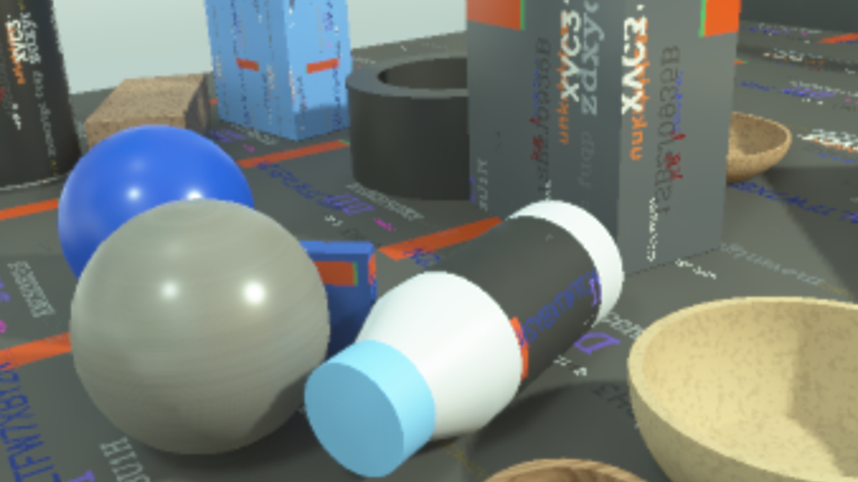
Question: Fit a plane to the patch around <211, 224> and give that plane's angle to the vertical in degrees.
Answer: 71

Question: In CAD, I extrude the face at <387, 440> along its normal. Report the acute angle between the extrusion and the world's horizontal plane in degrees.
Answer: 0

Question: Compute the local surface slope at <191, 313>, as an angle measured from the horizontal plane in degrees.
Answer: 61

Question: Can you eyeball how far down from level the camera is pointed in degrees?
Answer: 22

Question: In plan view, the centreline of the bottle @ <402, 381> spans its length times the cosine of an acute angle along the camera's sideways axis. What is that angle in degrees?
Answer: 56

